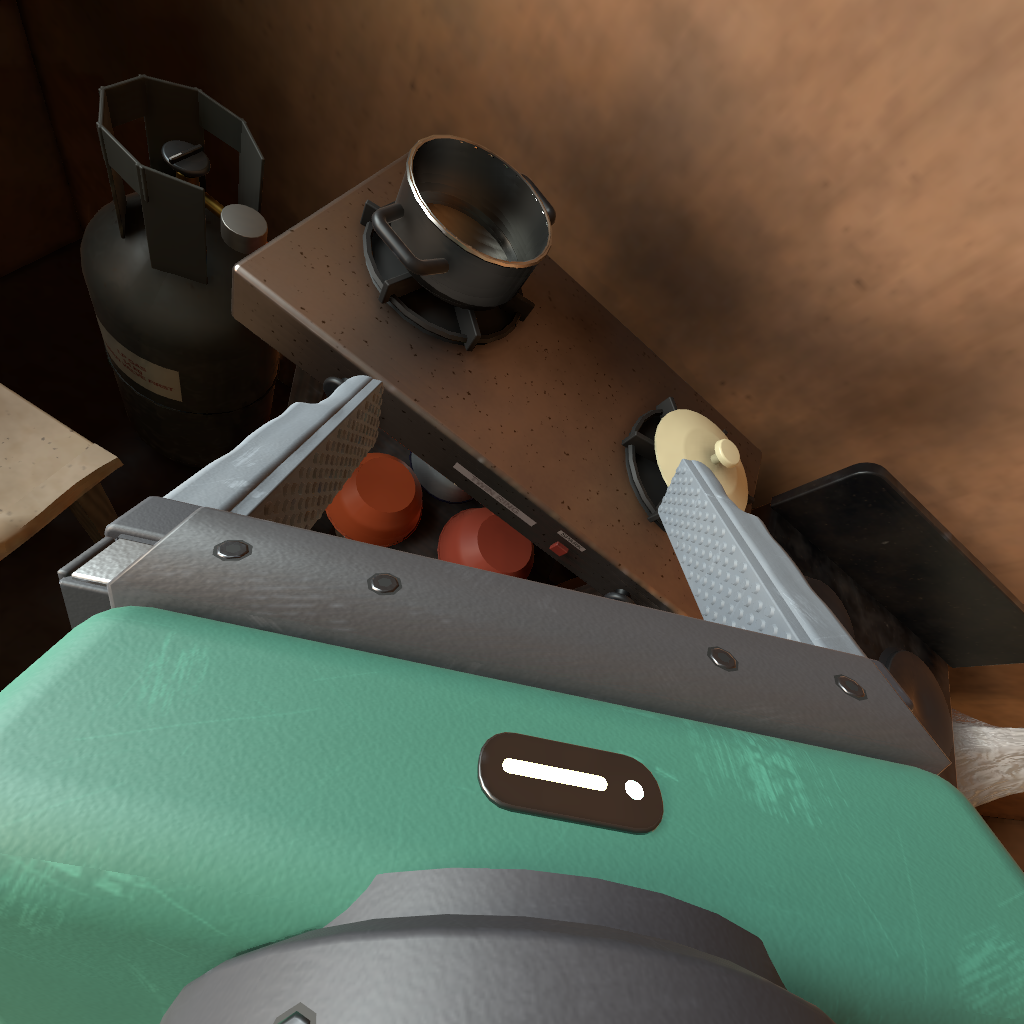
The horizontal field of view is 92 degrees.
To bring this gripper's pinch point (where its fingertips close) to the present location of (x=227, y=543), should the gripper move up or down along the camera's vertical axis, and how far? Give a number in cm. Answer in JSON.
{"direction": "down", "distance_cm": 2.7}

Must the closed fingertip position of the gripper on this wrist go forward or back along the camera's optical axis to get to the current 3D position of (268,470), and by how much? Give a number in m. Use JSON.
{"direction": "back", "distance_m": 0.079}

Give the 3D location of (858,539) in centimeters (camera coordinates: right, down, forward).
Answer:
(57.5, 4.6, 82.1)

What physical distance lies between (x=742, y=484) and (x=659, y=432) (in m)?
0.149

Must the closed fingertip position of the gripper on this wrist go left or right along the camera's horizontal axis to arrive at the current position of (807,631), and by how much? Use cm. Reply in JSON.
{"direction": "right", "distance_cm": 5.6}

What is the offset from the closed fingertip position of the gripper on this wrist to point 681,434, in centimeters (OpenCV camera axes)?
(21.8, -7.9, 47.0)

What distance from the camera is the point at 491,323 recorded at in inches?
24.61

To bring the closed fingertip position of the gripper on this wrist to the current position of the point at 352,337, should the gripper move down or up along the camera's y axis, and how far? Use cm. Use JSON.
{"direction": "up", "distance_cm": 16.2}

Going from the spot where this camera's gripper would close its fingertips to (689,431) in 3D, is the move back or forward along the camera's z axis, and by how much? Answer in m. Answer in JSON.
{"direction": "forward", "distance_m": 0.477}

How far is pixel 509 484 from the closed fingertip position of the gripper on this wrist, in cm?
38.1

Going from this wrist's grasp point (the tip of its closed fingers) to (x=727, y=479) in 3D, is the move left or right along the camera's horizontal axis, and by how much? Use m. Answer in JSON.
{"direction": "right", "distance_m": 0.282}

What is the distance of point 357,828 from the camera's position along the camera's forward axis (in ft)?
0.136

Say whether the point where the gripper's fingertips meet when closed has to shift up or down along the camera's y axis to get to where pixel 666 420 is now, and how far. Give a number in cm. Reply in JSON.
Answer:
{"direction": "up", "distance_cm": 9.9}

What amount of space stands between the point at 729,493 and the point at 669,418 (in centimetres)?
12.7

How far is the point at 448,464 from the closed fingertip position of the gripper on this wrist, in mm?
410

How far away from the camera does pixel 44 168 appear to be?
1099 millimetres

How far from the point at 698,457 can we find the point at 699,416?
0.285ft

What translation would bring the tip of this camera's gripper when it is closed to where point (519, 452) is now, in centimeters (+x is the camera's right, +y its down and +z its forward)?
(0.3, -4.7, 39.6)

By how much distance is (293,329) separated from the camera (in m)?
0.518

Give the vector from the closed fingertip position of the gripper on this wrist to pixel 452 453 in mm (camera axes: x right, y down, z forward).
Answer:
(-74, -44, 381)
